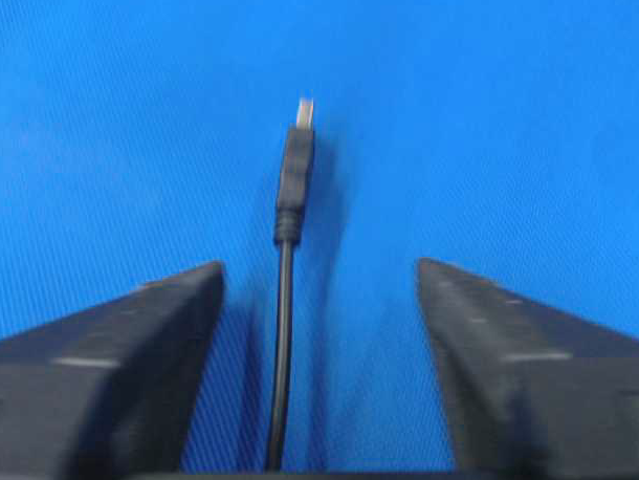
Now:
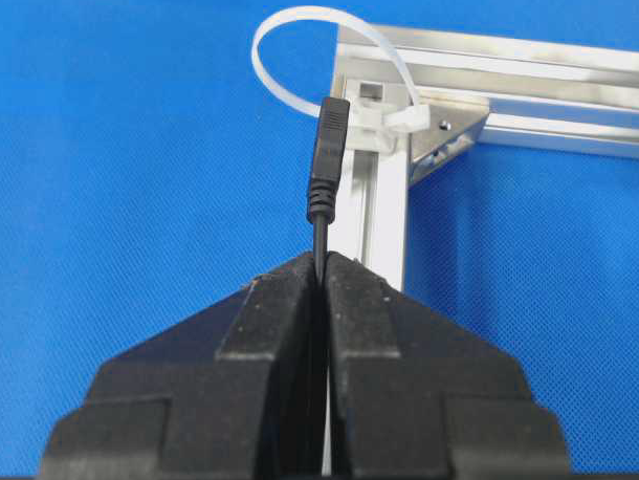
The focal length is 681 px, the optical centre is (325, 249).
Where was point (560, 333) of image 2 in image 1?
out of view
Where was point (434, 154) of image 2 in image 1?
out of view
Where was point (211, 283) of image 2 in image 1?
[619, 191]
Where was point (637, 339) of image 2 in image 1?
out of view
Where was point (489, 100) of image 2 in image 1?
out of view
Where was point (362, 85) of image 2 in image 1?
out of view
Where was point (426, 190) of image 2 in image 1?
out of view
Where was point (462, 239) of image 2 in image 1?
out of view
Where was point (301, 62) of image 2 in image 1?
out of view
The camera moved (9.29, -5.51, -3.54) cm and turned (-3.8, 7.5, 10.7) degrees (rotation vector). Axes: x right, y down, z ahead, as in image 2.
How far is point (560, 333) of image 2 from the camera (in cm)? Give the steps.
Match in image 1: out of view, so can't triangulate
Estimated depth ~ 23.5 cm
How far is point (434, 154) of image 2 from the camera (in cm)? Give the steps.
Match in image 1: out of view, so can't triangulate
Estimated depth ~ 24.4 cm
